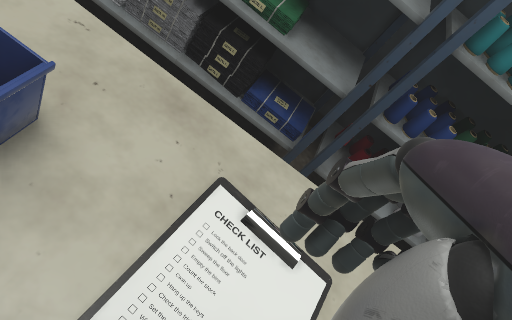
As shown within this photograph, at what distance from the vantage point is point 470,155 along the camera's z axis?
98 millimetres

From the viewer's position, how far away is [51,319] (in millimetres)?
377

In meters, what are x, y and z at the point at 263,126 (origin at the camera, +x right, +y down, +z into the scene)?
(0.033, -0.147, 1.725)

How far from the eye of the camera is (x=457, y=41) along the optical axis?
122.2 cm

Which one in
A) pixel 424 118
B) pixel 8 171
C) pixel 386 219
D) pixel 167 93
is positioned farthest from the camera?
pixel 424 118

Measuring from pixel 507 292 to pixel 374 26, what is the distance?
6.020ft

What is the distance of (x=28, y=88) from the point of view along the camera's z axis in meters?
0.412

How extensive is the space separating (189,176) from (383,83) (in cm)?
137.2

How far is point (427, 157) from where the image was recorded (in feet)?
0.352

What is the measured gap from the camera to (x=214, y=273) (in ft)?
1.595

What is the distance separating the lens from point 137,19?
1.677m

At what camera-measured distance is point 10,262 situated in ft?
1.265

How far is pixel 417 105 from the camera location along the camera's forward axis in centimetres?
158.6

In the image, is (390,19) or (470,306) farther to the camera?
(390,19)

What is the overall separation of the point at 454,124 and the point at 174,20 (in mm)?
1265

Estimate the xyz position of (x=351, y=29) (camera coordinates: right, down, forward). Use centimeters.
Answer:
(43.1, -58.9, 177.1)

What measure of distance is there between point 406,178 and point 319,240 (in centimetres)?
11.2

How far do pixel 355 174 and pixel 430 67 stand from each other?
4.258 ft

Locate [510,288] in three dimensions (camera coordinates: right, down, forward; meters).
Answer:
(0.042, 0.021, 0.065)

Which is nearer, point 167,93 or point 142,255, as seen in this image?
point 142,255

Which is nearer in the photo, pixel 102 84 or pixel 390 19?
pixel 102 84

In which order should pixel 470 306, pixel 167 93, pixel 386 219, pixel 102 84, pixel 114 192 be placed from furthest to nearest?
pixel 167 93, pixel 102 84, pixel 114 192, pixel 386 219, pixel 470 306

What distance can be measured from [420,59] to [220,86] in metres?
0.895
